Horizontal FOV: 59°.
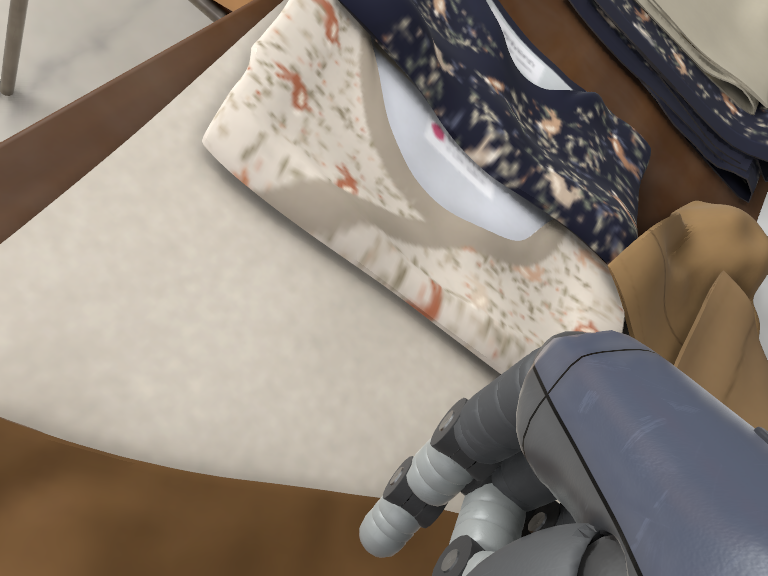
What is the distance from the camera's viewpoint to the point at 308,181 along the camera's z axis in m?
0.255

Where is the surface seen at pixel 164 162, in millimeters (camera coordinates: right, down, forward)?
(-80, -46, 246)

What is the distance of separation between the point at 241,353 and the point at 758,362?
0.283 meters

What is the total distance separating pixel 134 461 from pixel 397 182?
0.153 meters

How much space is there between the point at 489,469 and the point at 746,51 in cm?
45.3

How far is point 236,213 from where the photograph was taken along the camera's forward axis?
0.253 metres

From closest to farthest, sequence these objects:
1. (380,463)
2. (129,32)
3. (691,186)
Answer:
(380,463), (691,186), (129,32)

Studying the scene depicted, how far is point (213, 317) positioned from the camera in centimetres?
23.4

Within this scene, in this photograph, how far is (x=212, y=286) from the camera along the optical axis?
0.781ft

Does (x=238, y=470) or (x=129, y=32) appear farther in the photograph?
(x=129, y=32)

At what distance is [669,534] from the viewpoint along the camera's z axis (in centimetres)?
8.2

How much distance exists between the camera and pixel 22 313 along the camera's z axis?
20.5cm

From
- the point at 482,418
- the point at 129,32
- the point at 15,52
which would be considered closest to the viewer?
the point at 482,418

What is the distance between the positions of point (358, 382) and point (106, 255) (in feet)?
0.325

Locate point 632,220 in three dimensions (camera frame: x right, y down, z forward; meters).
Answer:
(0.123, -0.033, 0.335)

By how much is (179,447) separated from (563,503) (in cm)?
13.8

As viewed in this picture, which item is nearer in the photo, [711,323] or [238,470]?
[238,470]

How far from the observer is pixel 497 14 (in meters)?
0.373

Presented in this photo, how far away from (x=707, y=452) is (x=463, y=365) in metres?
0.187

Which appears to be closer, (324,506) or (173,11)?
(324,506)

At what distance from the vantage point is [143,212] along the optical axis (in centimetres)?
23.5

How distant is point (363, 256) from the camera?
0.860 feet

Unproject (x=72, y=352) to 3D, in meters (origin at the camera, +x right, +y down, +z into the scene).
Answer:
(-0.096, 0.020, 0.209)
